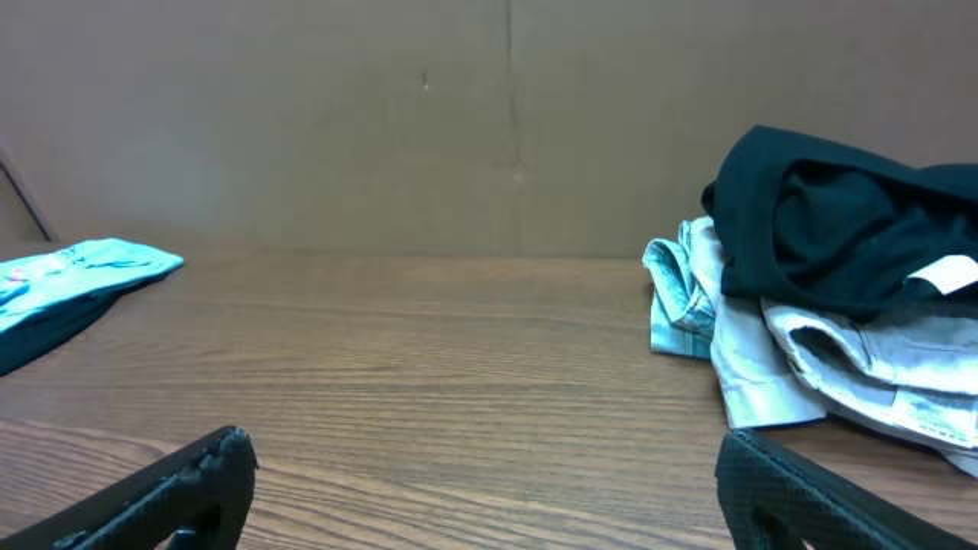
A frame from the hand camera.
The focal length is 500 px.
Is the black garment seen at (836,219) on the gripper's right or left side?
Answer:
right
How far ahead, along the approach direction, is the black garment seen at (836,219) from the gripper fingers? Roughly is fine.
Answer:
approx. 0.25 meters
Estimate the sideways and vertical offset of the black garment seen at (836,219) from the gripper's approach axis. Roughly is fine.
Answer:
0.24 meters to the right, then 0.03 meters down
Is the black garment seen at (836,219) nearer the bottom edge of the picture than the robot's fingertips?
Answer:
no
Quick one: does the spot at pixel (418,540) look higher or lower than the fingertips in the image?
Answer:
lower
